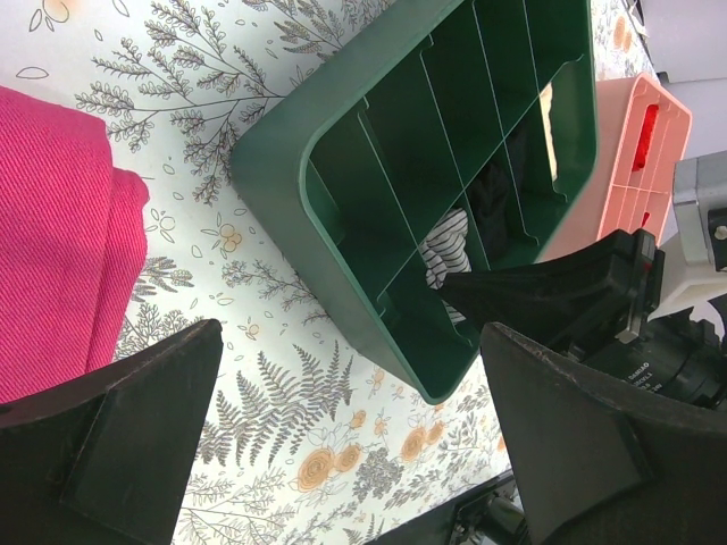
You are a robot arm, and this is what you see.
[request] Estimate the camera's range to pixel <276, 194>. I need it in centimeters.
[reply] 22.0
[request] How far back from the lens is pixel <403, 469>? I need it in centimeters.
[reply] 49.2
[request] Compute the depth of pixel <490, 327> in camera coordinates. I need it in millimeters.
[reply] 146
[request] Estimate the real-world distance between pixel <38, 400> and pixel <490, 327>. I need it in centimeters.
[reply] 12.2
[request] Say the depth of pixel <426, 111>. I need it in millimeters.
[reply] 290
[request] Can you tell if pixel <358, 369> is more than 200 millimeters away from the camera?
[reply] Yes.
